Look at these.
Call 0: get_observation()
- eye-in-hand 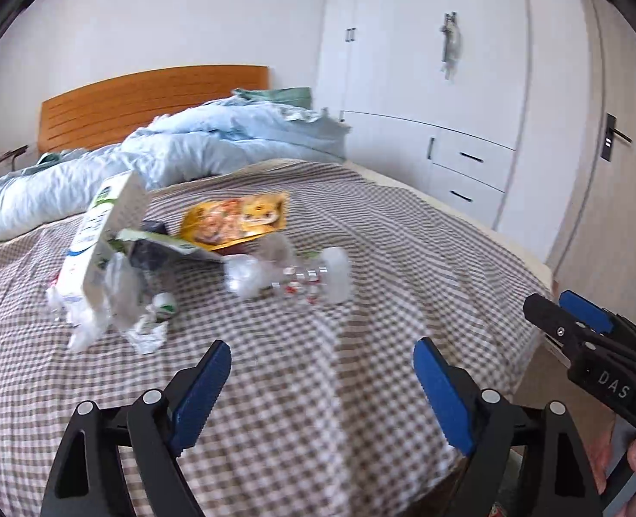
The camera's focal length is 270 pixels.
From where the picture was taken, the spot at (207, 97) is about 59.3 inches away.
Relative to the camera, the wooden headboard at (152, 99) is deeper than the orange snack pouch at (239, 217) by 37.0 inches.
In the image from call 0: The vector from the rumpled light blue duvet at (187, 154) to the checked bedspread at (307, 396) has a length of 25.7 inches.
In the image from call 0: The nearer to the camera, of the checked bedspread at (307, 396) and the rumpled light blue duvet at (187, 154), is the checked bedspread.
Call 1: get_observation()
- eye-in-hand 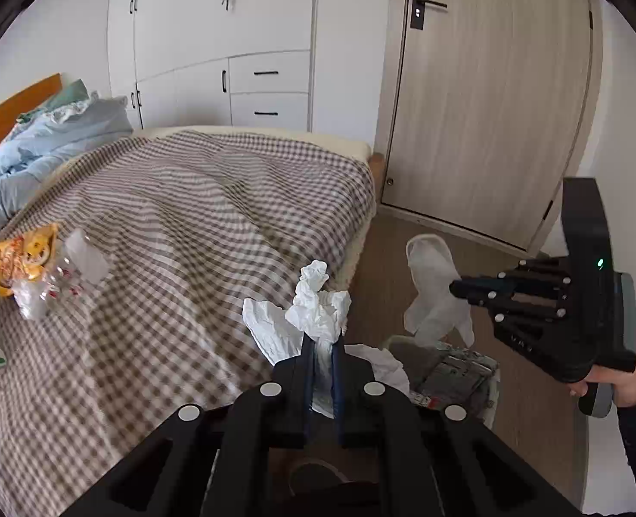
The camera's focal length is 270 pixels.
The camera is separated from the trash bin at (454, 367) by 18.7 inches.
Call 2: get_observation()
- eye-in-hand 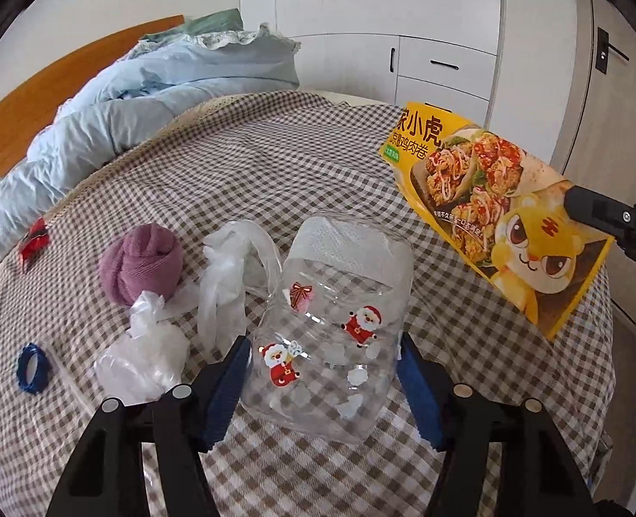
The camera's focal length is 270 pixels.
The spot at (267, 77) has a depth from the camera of 21.2 inches.
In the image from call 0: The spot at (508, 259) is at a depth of 17.8 inches.
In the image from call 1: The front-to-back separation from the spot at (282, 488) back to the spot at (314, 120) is 26.7 inches.
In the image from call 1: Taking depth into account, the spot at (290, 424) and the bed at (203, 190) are 15.5 inches apart.
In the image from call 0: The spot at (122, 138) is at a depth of 50.4 inches.
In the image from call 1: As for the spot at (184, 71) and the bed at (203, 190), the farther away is the spot at (184, 71).
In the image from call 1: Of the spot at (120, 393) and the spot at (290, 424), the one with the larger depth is the spot at (120, 393).
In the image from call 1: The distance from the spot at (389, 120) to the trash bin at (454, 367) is 36.2 inches.
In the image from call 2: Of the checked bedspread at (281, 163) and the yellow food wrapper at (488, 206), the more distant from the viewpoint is the checked bedspread.
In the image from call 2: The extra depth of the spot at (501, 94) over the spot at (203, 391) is 23.6 inches.
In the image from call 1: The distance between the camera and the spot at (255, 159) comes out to 18.3 inches.
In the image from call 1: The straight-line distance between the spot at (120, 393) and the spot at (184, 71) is 61.8 inches.
